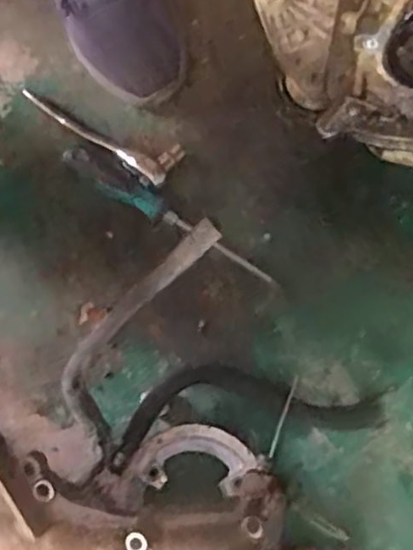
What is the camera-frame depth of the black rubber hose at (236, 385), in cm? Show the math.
Edges: (114, 450), (379, 401)
Actual size across the line of sight: about 22.9 cm
Size in the image = sqrt((379 - 114)^2 + (450 - 401)^2) = 269 px
Focal length: about 660 px
Distance from the camera = focal length * actual size / size in the image = 660 * 22.9 / 269 = 56.2 cm
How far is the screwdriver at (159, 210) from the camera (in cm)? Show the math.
Edges: (83, 145), (270, 286)
Actual size across the line of sight: about 21.3 cm
Size in the image = sqrt((270 - 83)^2 + (286 - 145)^2) = 234 px
Distance from the camera = focal length * actual size / size in the image = 660 * 21.3 / 234 = 60.1 cm
